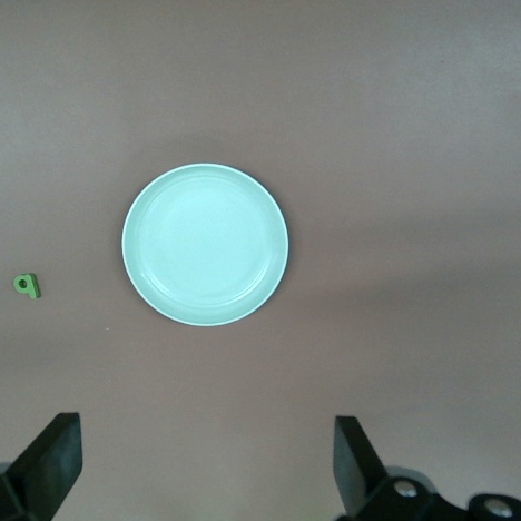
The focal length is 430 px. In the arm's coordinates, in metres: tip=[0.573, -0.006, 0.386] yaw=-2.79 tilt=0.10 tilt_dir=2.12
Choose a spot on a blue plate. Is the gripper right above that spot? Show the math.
Blue plate: pixel (206, 242)
Where the gripper would land: (221, 250)
Error right in the picture ≈ -0.018 m
Error up in the picture ≈ 0.011 m
Picture right, in the arm's axes = (cos(yaw), sin(yaw)) = (cos(-2.79), sin(-2.79)) = (-0.939, -0.344)
Picture up, in the arm's axes = (-sin(yaw), cos(yaw)) = (0.344, -0.939)
Move = error right · picture right + error up · picture up = -0.018 · (-0.939, -0.344) + 0.011 · (0.344, -0.939) = (0.021, -0.004) m
Goal = tip + move = (0.573, -0.006) + (0.021, -0.004) = (0.594, -0.010) m
Distance to move = √(0.021² + (-0.004)²) = 0.021 m
Lined up (within 0.02 m)? 0.021 ≥ 0.02, so no
